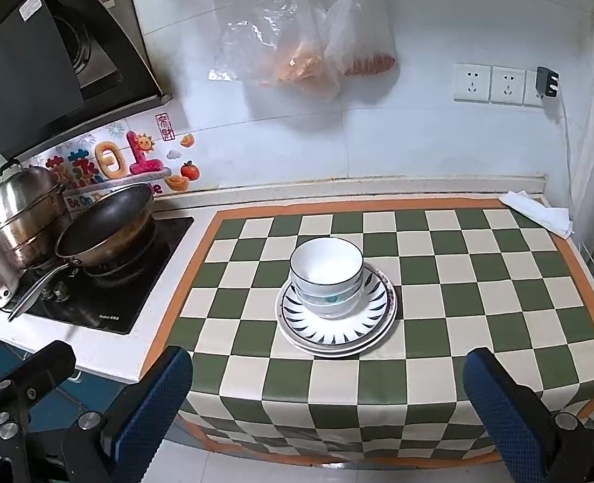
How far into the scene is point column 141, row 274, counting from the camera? 75.7cm
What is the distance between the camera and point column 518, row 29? 48.0cm
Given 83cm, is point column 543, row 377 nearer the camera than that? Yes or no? Yes
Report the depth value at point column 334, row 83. 62.7cm
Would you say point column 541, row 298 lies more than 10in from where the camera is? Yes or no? Yes
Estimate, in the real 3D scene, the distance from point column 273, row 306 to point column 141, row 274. 37.2cm
